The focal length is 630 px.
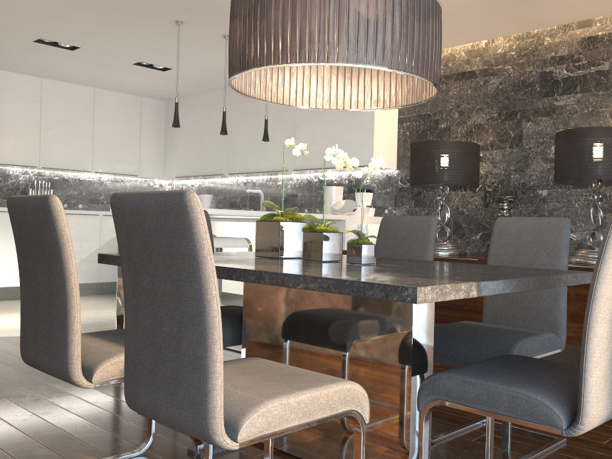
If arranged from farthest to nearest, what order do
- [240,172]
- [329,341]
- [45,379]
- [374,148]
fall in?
[240,172]
[374,148]
[45,379]
[329,341]

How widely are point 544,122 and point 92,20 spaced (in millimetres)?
3749

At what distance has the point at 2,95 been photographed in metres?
7.14

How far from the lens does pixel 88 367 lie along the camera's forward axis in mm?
1956

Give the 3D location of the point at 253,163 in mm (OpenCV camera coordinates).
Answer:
(-582, -745, 7117)

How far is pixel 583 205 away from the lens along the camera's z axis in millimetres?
4702

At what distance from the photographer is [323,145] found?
6308 mm

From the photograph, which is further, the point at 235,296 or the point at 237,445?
the point at 235,296

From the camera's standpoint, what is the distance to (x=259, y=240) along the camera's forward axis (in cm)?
259

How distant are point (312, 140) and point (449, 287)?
5026 millimetres

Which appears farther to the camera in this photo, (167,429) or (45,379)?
(45,379)

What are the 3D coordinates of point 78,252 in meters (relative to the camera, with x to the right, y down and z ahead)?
(-2.62, 0.27, 7.49)

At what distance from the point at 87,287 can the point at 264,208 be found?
232cm

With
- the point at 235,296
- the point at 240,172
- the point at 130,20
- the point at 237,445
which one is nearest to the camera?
the point at 237,445

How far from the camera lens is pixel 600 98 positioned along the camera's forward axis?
4.62 meters

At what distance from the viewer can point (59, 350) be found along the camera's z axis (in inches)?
75.5

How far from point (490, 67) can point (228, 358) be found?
10.8ft

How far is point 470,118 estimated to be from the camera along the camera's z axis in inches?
215

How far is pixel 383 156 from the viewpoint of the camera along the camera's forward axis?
19.4 ft

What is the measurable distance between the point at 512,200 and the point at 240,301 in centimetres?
318

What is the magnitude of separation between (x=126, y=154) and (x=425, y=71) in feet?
21.6

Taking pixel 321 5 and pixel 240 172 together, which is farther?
pixel 240 172

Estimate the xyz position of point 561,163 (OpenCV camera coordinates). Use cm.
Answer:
(179, -46, 426)
